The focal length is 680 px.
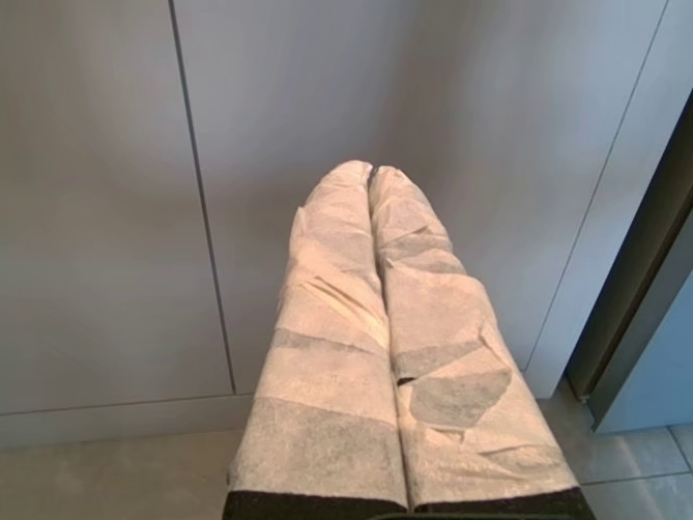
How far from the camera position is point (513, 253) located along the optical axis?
2.884 feet

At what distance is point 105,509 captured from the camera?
3.230 feet

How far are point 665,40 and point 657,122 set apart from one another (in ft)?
0.35

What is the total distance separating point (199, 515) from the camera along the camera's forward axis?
1.00m

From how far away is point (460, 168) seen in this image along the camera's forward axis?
754 millimetres

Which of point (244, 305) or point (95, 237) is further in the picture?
point (244, 305)

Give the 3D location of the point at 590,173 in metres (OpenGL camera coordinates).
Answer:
(0.276, 0.101, -0.797)

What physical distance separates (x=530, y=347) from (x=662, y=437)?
293 mm

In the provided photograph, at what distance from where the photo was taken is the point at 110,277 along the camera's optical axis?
2.566ft

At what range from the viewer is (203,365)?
3.108ft

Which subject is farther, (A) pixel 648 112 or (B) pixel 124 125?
(A) pixel 648 112

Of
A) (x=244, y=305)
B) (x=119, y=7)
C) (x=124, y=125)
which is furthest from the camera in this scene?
(x=244, y=305)

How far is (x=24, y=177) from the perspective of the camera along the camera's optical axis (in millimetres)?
654

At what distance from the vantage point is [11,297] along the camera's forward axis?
0.77m

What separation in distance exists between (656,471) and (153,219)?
2.846 ft

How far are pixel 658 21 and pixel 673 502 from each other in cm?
75.0

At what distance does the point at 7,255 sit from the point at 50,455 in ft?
1.40

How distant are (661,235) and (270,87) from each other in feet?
1.75

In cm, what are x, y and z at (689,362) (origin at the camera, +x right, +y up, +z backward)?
(47.0, -13.9, -98.7)

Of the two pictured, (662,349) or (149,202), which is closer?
(149,202)

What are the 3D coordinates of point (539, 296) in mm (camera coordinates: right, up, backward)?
(258, -48, -957)

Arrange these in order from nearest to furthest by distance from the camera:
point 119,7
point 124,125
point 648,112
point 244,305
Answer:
point 119,7 → point 124,125 → point 648,112 → point 244,305

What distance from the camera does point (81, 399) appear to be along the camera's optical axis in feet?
3.12
